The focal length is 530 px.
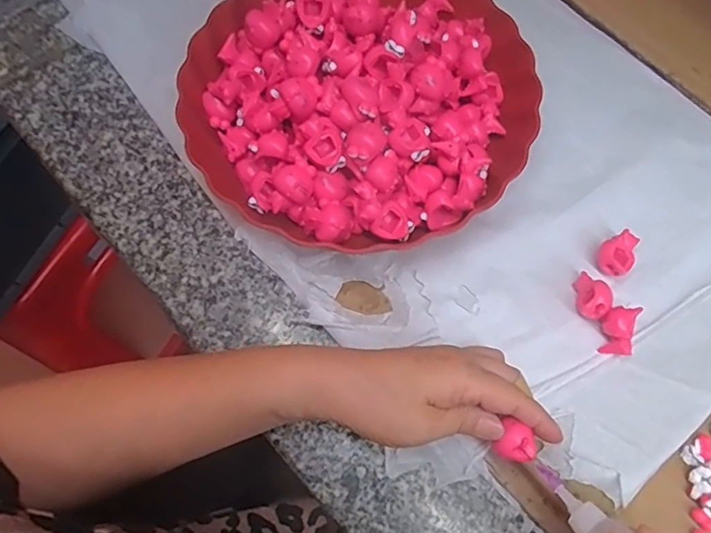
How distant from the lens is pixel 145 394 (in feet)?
0.992

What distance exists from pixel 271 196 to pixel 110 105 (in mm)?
168

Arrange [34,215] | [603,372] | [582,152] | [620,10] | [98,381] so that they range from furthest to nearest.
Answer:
[34,215]
[620,10]
[582,152]
[603,372]
[98,381]

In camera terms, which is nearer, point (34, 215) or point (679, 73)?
point (679, 73)

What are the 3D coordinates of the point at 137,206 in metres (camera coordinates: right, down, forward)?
(-0.156, -0.043, 0.403)

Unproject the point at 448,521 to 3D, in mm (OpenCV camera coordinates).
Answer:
(58, 157, 323)

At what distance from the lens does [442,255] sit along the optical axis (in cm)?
36.7

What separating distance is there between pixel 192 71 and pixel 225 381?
0.221m

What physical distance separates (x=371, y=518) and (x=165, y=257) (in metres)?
0.223

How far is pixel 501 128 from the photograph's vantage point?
15.21 inches

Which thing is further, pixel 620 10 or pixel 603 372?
pixel 620 10

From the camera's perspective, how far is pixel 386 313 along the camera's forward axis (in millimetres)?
361

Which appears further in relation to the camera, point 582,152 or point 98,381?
point 582,152

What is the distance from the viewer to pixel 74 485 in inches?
11.80

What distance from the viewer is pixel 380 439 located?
11.14 inches

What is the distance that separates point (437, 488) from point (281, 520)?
0.147 metres

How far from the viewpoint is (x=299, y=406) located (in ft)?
0.948

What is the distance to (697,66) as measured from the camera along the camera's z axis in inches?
16.42

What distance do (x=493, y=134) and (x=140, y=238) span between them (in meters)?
0.265

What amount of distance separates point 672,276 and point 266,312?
286 mm

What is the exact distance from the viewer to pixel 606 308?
334 mm

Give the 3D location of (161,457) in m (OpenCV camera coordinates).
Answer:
(-0.108, 0.108, 0.310)

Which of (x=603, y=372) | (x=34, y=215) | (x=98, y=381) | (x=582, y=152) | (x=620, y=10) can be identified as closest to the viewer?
(x=98, y=381)
